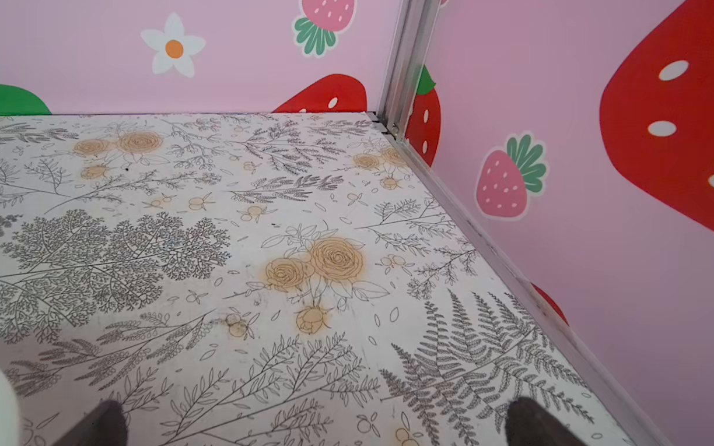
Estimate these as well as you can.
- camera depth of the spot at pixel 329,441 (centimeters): 19.9
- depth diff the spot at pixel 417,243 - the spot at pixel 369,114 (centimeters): -21.0
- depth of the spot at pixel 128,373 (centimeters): 19.8
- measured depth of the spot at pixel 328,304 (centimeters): 26.1
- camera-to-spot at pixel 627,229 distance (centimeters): 29.0
